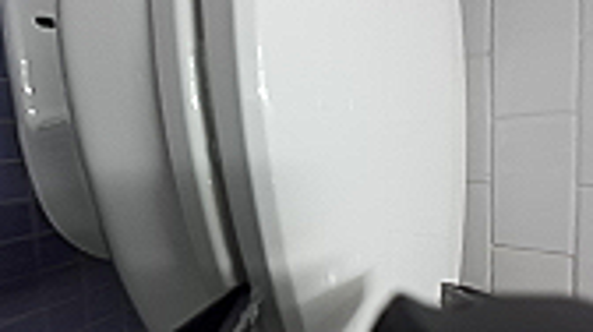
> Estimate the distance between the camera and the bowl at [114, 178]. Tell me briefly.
The bowl at [114, 178] sits 13.2 cm from the camera.
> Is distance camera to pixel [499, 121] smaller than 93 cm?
Yes
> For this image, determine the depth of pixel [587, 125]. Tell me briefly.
Measured from the camera, pixel [587, 125] is 35.6 cm away.
